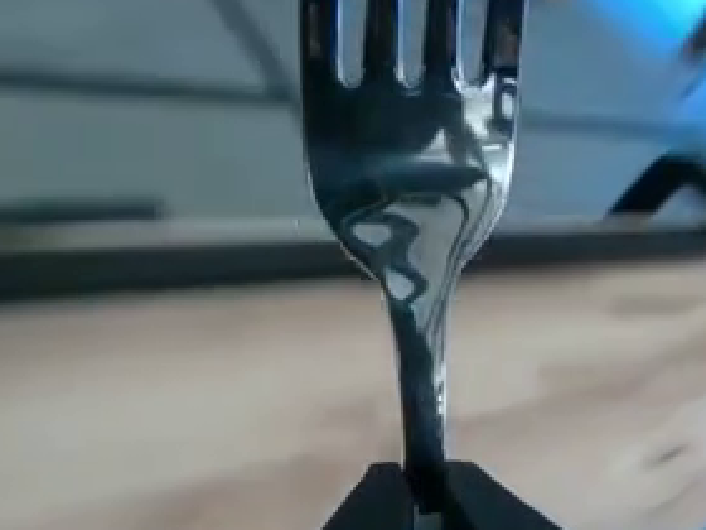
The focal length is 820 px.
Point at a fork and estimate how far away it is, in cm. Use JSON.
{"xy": [409, 137], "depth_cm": 10.0}
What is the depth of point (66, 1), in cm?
221.3
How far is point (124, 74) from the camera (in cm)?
210.2
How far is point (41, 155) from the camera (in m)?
1.762
